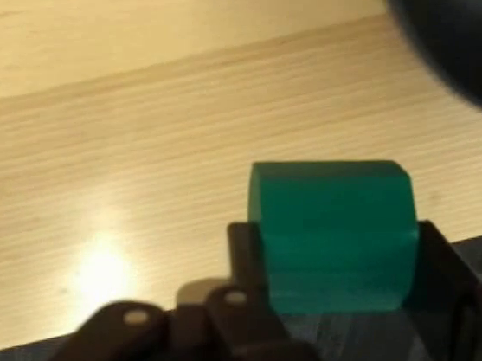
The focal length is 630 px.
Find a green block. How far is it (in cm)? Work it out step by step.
Position in the image: (331, 208)
Opposite edges: (262, 238), (417, 235)
Size in the image = √((417 − 262)² + (238 − 235)²) = 155 px
Physical size ≈ 3.7 cm
Depth = focal length × physical size / size in the image = 630 × 3.7 / 155 = 15.0 cm
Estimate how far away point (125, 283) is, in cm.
31.8
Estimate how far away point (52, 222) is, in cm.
29.7
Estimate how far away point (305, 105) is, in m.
0.286
